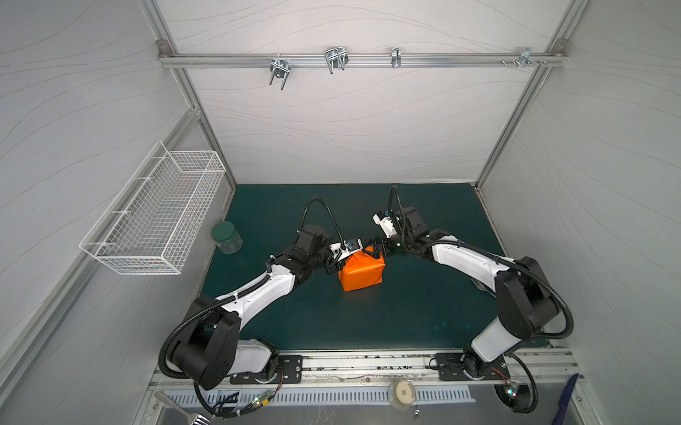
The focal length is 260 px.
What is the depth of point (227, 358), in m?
0.438
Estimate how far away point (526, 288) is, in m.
0.523
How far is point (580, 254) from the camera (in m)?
0.751
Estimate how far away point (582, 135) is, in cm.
74.8
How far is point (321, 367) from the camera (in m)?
0.763
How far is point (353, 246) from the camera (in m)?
0.716
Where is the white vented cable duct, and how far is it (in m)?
(174, 398), 0.708 m
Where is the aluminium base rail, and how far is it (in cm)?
(385, 368), 76.4 cm
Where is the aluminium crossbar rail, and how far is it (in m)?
(542, 60), 0.816 m
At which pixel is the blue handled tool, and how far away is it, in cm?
(566, 396), 71.2 cm
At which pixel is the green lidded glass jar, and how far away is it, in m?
(229, 240), 0.940 m
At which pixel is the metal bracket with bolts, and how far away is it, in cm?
(526, 58), 78.6 cm
